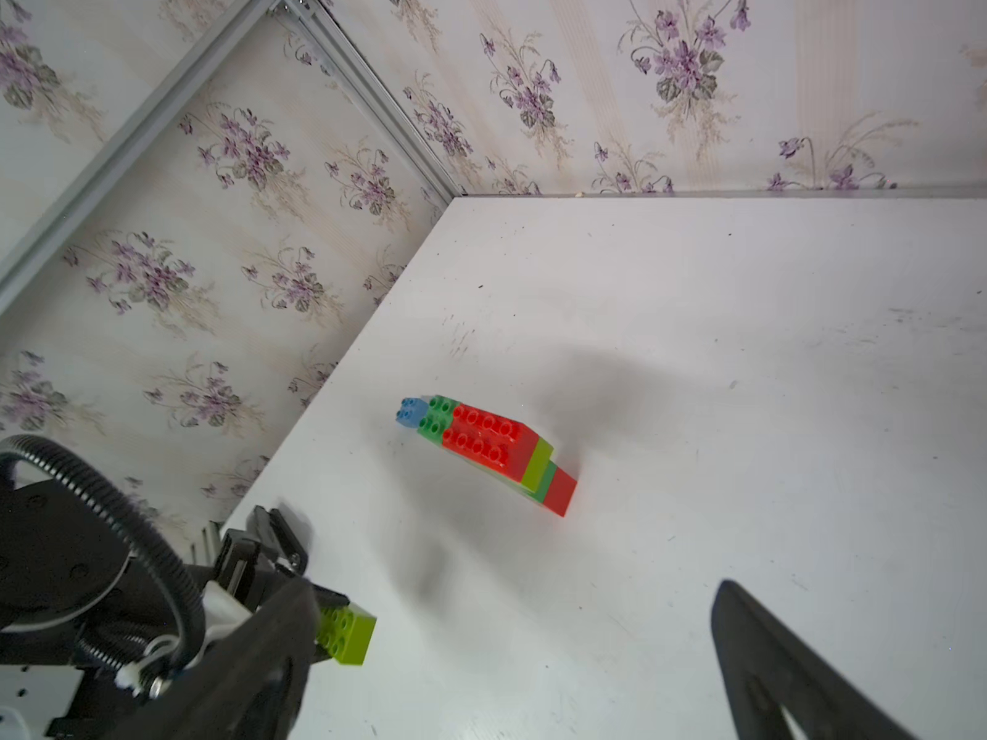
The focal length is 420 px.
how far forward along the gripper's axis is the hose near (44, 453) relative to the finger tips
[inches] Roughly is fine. 3 in
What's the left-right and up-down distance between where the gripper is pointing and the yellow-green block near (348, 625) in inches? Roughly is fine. 5 in left and 8 in down
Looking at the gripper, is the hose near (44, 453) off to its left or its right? left
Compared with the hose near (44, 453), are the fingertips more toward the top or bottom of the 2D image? bottom
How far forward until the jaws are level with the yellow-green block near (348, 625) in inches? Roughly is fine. 5 in
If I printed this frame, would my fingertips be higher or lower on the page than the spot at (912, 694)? higher
